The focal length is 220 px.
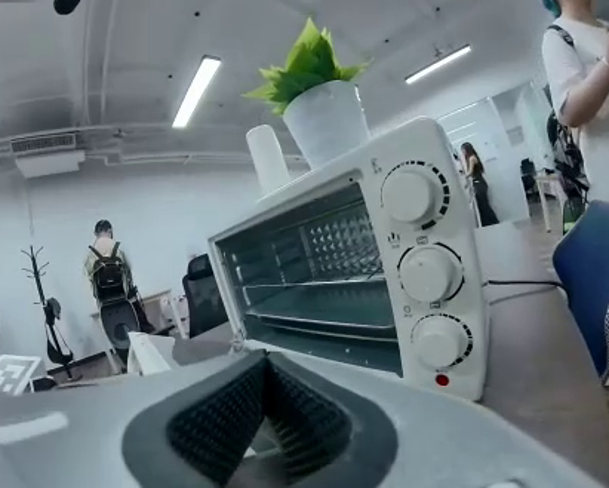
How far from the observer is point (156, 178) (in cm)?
318.5

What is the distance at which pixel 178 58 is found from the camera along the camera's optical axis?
7.023ft

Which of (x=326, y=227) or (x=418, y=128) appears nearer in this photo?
(x=418, y=128)

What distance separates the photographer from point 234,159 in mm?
4077

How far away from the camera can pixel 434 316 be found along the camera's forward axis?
0.170 metres

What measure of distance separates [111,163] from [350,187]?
3.778 meters

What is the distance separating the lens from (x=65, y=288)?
2.036m

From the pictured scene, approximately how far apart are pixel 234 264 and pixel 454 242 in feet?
1.218

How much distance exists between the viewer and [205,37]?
202.4cm

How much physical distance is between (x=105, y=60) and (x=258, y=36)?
77.10 inches

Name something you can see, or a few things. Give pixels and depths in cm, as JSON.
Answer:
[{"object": "oven", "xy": [387, 255], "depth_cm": 18.9}]

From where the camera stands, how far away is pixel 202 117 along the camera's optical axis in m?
3.482

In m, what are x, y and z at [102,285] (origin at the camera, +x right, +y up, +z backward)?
(-1.766, -0.380, -1.489)

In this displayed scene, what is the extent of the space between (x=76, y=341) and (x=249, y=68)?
4.861 m

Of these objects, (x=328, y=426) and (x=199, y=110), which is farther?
(x=199, y=110)

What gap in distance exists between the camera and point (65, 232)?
7.007 feet

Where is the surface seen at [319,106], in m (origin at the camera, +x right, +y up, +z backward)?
(0.020, 0.152, -0.227)

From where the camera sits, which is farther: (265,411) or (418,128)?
(418,128)
